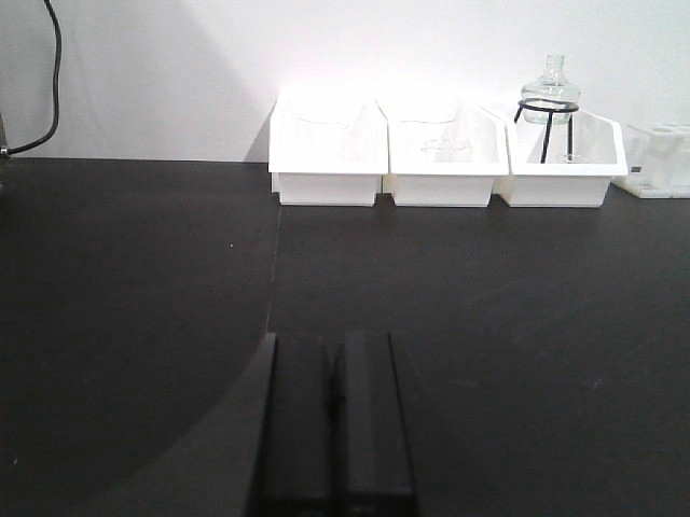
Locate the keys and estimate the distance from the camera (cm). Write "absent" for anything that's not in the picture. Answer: absent
